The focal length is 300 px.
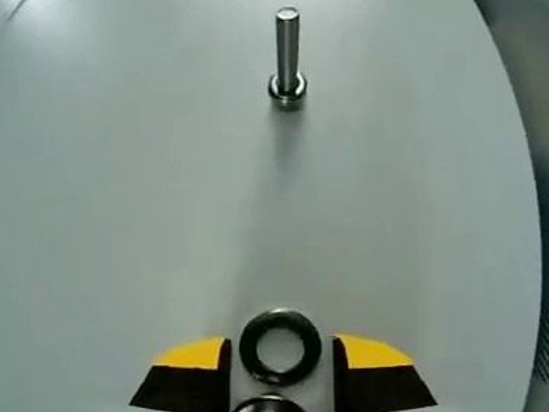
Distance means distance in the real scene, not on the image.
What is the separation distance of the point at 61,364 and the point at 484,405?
242mm

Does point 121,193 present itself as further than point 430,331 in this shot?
Yes

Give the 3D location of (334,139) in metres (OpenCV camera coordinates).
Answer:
(0.031, -0.034, 0.148)

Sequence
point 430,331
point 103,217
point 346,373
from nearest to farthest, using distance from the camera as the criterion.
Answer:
1. point 346,373
2. point 430,331
3. point 103,217

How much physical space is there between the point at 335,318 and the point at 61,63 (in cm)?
26.9

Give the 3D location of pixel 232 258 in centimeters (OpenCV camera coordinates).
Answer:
(-1.9, 2.4, 13.4)

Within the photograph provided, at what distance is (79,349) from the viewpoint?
12.3 cm

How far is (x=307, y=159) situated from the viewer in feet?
0.476

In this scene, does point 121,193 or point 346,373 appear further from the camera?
point 121,193

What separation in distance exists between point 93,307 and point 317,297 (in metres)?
0.115

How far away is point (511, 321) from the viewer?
118 millimetres

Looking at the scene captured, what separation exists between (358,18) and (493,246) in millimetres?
170

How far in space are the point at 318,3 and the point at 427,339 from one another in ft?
0.733

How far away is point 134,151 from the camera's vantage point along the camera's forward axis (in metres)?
0.151

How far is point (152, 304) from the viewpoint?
0.129 metres

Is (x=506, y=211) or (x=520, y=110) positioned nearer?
(x=506, y=211)

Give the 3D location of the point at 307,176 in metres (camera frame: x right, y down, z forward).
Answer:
(0.016, -0.014, 0.143)

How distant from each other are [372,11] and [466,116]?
0.332ft

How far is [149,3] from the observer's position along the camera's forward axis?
0.616 ft

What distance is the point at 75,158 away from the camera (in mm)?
152

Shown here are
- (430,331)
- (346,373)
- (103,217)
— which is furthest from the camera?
(103,217)

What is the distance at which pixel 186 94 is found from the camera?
0.159 meters

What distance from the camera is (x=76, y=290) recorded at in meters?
0.131
